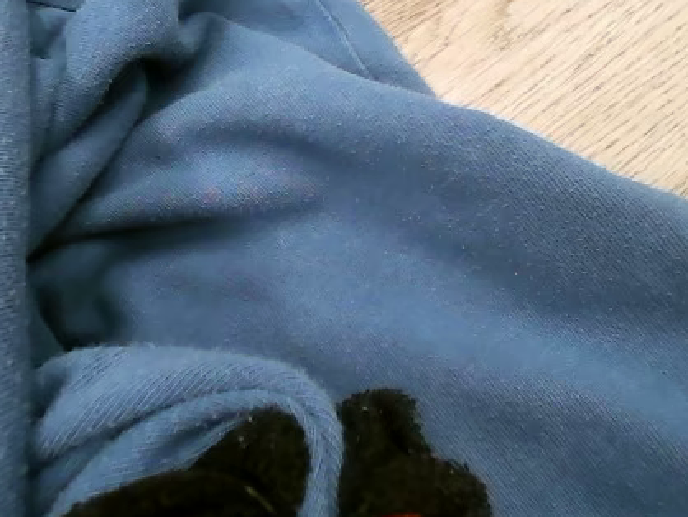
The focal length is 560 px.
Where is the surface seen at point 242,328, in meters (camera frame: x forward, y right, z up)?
(0.120, -0.022, -0.015)

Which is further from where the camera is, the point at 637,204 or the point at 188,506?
the point at 637,204

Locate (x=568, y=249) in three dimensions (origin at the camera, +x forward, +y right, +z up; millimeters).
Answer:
(119, 45, 2)

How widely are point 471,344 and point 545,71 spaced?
0.234ft

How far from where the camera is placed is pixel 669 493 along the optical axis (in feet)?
0.369

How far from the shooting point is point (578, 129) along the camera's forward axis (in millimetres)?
137

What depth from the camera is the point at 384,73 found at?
13.5cm

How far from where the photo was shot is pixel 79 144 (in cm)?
12.5

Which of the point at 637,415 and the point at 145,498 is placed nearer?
the point at 145,498

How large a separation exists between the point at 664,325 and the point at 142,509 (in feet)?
0.333

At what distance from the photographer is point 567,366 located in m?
0.118

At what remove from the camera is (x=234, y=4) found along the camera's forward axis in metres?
0.144

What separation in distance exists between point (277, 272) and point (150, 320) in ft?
0.099

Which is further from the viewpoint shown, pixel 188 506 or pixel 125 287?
pixel 125 287

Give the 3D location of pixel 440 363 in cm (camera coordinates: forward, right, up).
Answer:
(11.8, 1.9, -2.1)

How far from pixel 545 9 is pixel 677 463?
0.107m

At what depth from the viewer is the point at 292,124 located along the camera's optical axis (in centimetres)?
12.5

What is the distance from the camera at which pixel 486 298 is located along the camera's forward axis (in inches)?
4.78

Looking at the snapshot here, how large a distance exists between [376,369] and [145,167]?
7.0 cm

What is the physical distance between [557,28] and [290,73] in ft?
0.227

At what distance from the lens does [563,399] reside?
4.56 inches
